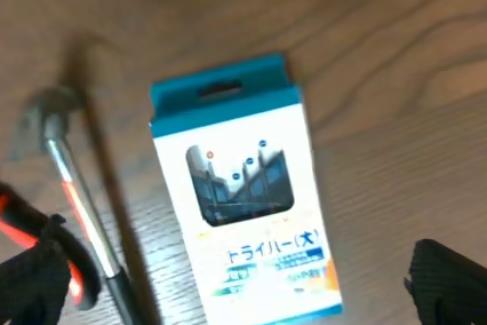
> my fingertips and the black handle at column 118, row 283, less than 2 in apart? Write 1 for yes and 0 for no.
0
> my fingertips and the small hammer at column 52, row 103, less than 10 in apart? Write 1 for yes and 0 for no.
1
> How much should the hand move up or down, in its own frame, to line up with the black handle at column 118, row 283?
down by 3.3 in
